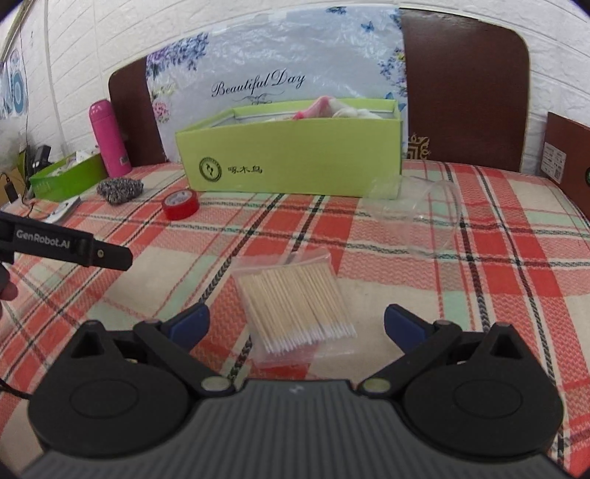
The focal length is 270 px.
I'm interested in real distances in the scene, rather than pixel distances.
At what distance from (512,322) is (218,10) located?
59.3 cm

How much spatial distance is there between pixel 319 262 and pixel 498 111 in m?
0.373

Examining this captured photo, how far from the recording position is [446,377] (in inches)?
2.09

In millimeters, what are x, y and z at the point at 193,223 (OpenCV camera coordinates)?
(-115, -17, 296)

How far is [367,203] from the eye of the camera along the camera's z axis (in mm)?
273

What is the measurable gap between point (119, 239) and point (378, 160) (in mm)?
315

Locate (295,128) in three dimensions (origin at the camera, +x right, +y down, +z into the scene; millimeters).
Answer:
(1, -114, 268)

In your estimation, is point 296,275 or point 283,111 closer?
point 296,275

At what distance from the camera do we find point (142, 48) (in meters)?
0.423

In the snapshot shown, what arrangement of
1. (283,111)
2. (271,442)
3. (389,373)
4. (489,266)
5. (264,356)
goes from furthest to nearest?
1. (283,111)
2. (489,266)
3. (264,356)
4. (389,373)
5. (271,442)

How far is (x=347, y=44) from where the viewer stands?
32.6 cm

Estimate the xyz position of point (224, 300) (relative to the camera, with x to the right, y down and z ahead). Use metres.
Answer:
(-0.052, 0.046, 0.195)

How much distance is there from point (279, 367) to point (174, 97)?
51.5cm

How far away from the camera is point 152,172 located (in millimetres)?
492

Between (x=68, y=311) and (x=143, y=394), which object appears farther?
(x=68, y=311)

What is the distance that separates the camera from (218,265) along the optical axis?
229 mm

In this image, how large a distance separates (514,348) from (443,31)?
41.8 centimetres

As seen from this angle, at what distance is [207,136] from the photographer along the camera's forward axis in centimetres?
30.5

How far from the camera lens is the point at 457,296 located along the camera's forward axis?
172mm

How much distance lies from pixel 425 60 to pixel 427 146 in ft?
0.451

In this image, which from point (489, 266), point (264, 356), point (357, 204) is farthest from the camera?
point (357, 204)

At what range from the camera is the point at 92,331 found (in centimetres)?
6.8
